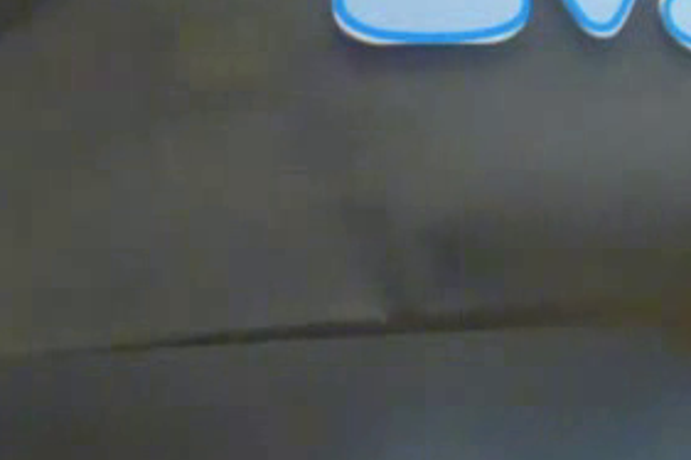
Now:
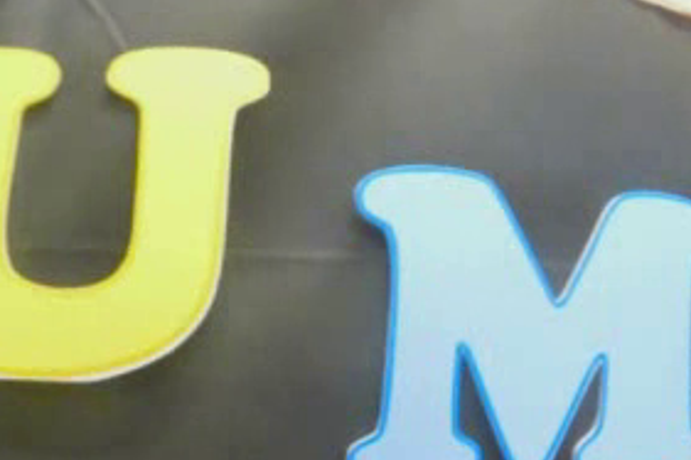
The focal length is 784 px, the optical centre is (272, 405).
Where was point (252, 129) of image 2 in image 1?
out of view
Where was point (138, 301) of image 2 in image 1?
out of view
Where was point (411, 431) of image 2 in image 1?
out of view
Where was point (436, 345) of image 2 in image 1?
out of view
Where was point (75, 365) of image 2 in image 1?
out of view
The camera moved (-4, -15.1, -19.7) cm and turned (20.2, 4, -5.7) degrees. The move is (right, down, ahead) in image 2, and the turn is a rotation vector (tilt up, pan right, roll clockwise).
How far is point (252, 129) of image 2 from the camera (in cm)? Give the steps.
Same point in image 1: out of view, so can't triangulate
Depth by eye ≈ 65.0 cm
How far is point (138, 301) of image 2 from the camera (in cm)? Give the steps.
Same point in image 1: out of view, so can't triangulate
Depth by eye ≈ 63.0 cm
